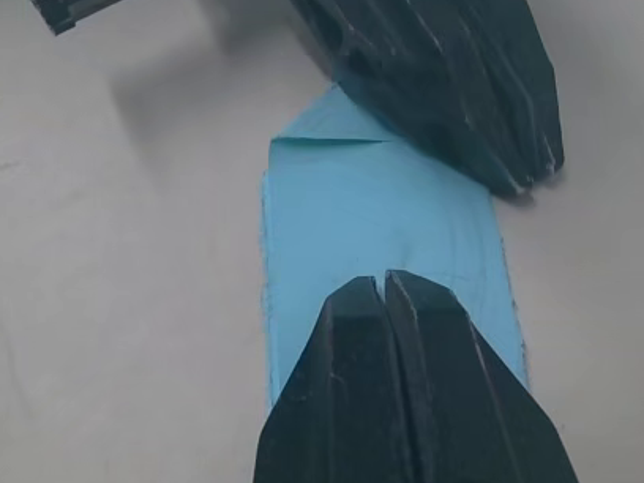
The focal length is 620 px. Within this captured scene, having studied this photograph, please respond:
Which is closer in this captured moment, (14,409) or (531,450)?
(531,450)

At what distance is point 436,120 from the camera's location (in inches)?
4.39

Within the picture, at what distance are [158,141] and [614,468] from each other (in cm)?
11.2

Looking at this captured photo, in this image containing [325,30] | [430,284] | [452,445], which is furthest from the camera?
[325,30]

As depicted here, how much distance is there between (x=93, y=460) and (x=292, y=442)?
0.195ft

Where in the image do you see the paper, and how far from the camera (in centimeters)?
[363,201], 11.7 centimeters

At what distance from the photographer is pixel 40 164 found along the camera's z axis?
0.14m

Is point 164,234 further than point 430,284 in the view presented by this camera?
Yes

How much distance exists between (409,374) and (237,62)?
10.2 centimetres

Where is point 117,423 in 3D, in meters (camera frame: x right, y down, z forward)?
(-0.036, 0.033, 0.111)

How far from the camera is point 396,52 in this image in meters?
0.11

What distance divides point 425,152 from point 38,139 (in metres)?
0.09

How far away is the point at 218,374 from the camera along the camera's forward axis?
0.11 m

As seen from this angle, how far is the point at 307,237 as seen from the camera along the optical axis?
117 millimetres

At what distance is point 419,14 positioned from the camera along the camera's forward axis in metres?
0.10

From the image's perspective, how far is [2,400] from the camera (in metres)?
0.12

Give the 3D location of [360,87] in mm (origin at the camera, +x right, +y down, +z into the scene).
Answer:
(7, -30, 119)

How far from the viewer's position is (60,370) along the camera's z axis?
0.12 meters
